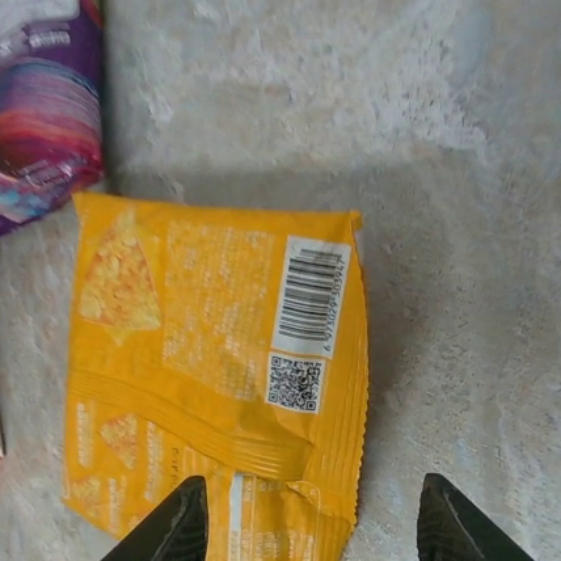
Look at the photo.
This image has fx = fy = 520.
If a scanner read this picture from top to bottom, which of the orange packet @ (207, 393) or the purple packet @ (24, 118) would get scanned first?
the purple packet
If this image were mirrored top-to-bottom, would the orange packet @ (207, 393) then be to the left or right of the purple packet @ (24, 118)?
right
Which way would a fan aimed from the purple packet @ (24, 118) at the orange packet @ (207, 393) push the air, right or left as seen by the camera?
right
